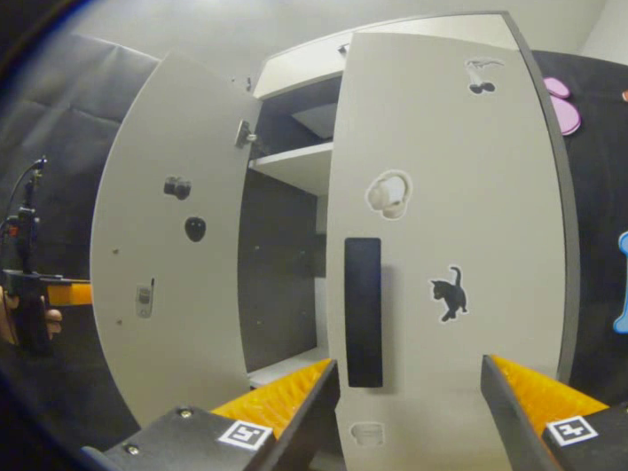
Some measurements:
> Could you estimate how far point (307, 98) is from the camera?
Around 52 cm
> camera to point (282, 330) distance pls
Around 59 cm
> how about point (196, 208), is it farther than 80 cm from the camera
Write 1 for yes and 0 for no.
0
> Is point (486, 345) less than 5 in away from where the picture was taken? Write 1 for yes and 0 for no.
0
